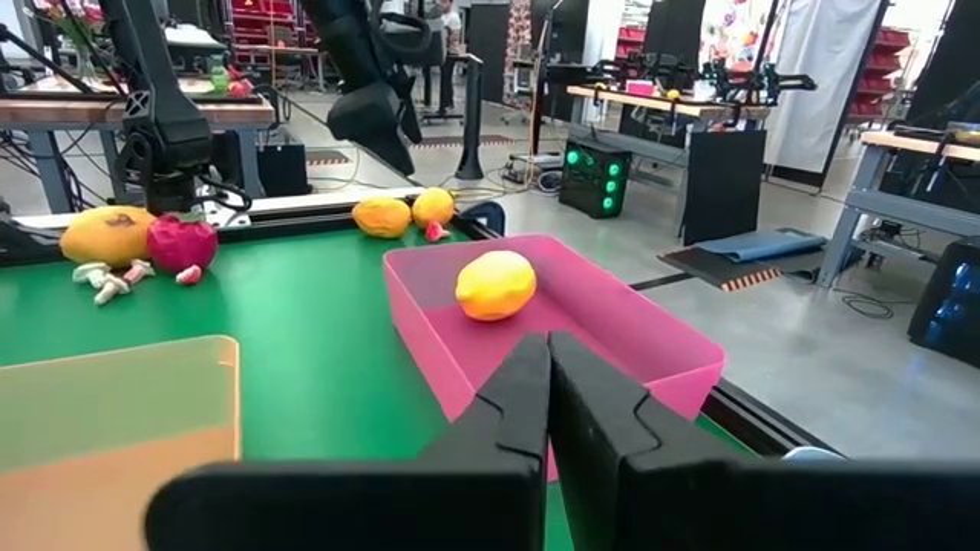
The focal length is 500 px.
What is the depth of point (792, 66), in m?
4.191
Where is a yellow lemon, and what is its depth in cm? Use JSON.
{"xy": [498, 280], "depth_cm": 47.2}
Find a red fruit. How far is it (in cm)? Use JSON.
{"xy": [181, 242], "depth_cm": 51.9}
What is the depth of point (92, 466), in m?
0.300
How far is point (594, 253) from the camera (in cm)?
298.9
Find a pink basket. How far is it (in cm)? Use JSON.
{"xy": [584, 303], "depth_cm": 48.1}
